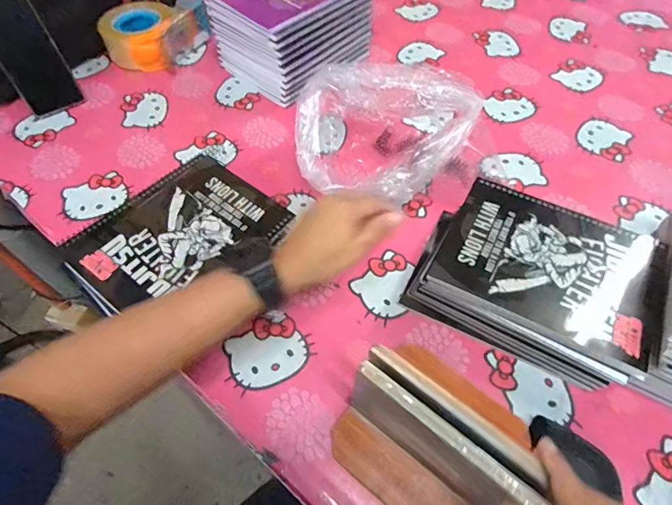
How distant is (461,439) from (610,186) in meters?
0.45

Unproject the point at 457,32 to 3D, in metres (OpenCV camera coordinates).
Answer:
(0.220, -0.399, 0.759)

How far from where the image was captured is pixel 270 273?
1.134ft

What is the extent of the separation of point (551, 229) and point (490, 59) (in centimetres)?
42.2

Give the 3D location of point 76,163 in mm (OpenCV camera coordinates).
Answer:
(-355, -121, 571)

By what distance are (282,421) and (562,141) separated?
0.54 m

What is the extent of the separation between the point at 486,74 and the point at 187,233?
0.54 meters

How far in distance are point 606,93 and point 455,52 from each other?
249mm

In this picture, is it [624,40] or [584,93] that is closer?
[584,93]

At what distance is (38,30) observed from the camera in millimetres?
619

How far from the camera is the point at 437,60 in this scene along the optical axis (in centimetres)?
71.0

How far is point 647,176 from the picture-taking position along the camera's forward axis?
22.13 inches

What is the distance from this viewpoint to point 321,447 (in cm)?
38.4

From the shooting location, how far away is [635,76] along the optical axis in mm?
689

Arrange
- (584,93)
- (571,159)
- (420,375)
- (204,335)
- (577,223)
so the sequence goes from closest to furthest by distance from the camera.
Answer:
1. (420,375)
2. (204,335)
3. (577,223)
4. (571,159)
5. (584,93)

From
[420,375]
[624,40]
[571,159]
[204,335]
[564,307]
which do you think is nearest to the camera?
[420,375]

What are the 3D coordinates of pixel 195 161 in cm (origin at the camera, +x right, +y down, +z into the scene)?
(-17.4, -11.3, 51.8)

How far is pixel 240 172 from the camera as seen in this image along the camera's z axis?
57.7cm

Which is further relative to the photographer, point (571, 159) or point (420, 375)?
point (571, 159)

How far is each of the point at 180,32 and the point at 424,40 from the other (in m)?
0.42

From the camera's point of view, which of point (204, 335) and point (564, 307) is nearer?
point (204, 335)

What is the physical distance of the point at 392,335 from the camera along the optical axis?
1.451 ft

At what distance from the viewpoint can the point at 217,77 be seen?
685 mm
